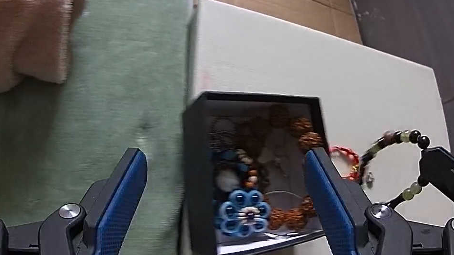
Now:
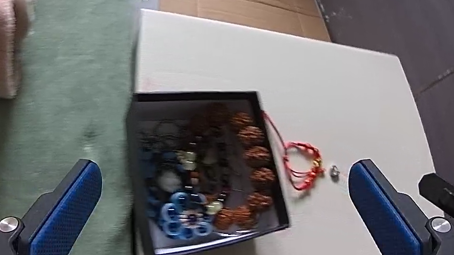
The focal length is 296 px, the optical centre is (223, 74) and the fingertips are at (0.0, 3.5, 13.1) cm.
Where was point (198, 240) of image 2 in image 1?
[252, 237]
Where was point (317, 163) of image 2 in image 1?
[356, 169]
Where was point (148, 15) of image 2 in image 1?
[206, 4]
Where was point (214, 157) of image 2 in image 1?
[268, 157]
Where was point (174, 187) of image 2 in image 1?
[232, 186]
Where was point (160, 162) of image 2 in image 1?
[217, 160]
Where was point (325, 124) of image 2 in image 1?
[365, 130]
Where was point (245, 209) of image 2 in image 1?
[296, 212]
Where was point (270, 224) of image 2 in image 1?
[315, 228]
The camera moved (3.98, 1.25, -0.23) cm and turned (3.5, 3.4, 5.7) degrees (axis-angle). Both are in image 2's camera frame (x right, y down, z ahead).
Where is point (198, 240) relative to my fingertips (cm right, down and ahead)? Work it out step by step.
In image 1: (252, 237)
Lens distortion: too large to triangulate
Depth by eye ≈ 19.9 cm
Right of the camera ≈ -1.9 cm
Down from the camera ≈ 12.6 cm
Offset = (right, down, depth) - fingertips = (-1.9, 12.6, 19.9) - (0.0, 3.5, 13.1) = (-1.9, 9.1, 6.8) cm
Between the fingers? no
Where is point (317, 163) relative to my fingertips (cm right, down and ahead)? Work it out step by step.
In image 1: (356, 169)
Lens distortion: too large to triangulate
Depth by eye ≈ 30.1 cm
Right of the camera ≈ 10.3 cm
Down from the camera ≈ 9.7 cm
Offset = (right, down, depth) - fingertips = (10.3, 9.7, 30.1) - (0.0, 3.5, 13.1) = (10.3, 6.2, 17.0) cm
Between the fingers? no
